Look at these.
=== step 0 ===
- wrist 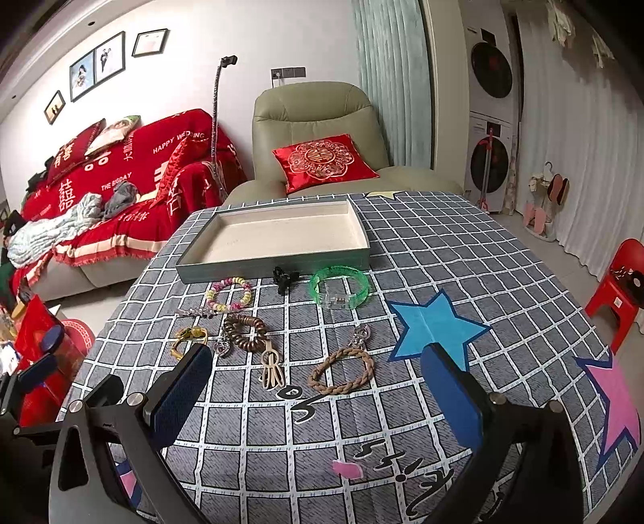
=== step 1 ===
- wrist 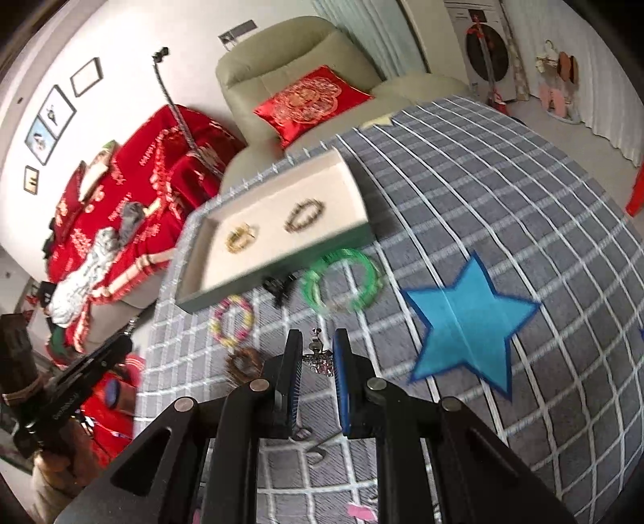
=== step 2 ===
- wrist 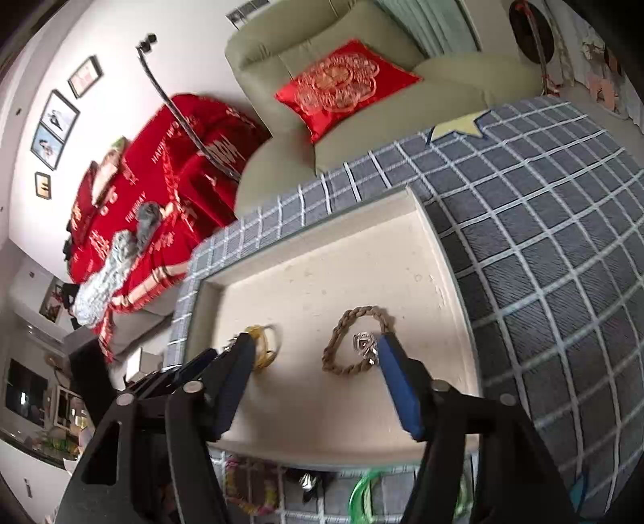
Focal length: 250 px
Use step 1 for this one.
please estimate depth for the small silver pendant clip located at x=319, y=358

12.8 centimetres.

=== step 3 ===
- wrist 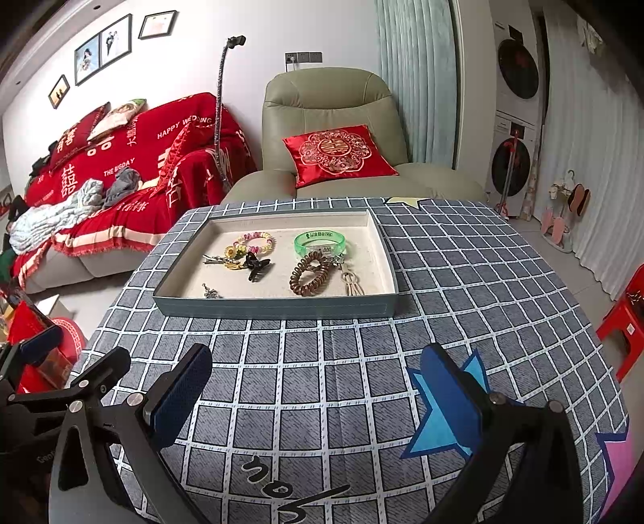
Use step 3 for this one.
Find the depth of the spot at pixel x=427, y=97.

Somewhere near 93.4 centimetres.

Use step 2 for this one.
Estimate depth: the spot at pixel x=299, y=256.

I'd say 28.0 centimetres.

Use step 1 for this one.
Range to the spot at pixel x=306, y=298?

Approximately 26.2 centimetres.

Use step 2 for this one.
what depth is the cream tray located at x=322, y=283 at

Close to 24.2 centimetres.

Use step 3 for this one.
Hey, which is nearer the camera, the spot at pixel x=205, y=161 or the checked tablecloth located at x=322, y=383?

The checked tablecloth located at x=322, y=383, by the look of it.

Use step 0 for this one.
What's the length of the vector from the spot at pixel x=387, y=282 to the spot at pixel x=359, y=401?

17.5 centimetres or so.

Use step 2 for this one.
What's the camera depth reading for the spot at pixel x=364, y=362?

Estimated at 17.6 centimetres.

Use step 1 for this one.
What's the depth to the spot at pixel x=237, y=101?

Close to 101.6 centimetres.

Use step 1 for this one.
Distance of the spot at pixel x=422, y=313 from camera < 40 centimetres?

Yes

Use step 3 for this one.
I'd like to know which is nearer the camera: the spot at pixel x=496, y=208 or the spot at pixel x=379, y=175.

The spot at pixel x=379, y=175, by the look of it.

